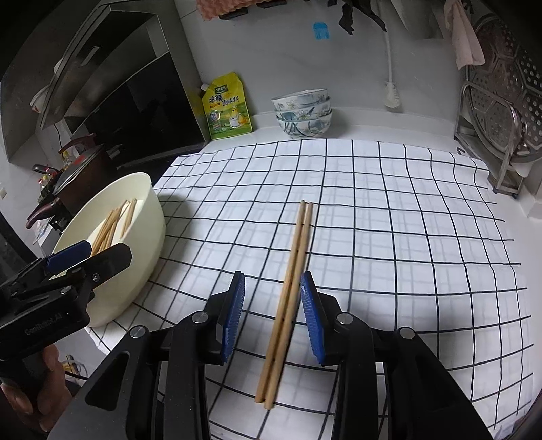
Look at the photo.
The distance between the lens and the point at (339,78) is 14.2 in.
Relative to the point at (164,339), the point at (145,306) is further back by 5.8 in.
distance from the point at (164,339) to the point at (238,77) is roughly 22.1 in
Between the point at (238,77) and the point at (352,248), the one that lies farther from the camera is the point at (238,77).
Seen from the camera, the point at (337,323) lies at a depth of 2.9 in.
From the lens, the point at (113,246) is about 4.4 in away.
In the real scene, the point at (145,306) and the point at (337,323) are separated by 9.5 in, point to point.
